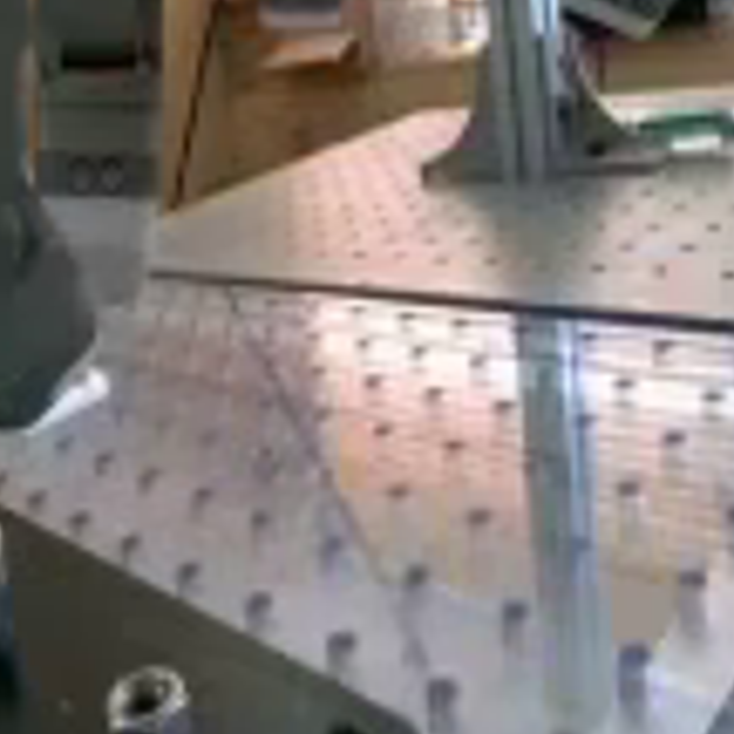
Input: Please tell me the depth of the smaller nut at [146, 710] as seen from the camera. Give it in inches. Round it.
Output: 6
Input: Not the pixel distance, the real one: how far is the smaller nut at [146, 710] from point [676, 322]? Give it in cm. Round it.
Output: 22
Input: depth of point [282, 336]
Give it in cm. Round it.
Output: 37
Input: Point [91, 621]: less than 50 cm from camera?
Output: yes
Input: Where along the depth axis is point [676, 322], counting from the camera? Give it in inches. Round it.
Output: 12
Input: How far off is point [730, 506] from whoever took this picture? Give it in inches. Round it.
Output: 8
